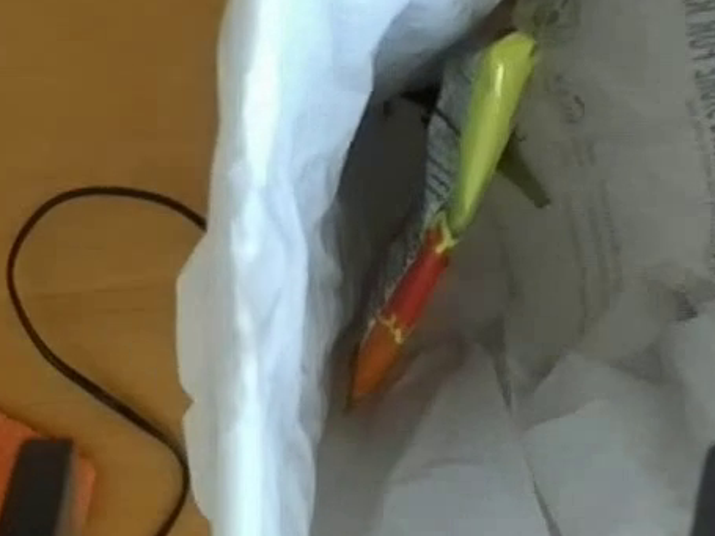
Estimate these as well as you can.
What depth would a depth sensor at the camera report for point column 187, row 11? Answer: 17.4 inches
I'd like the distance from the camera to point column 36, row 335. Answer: 18.7 inches
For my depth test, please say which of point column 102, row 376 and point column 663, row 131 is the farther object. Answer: Point column 102, row 376
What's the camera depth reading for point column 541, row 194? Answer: 18.2 inches
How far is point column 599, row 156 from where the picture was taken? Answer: 17.2 inches
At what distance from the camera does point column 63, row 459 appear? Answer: 5.6 inches
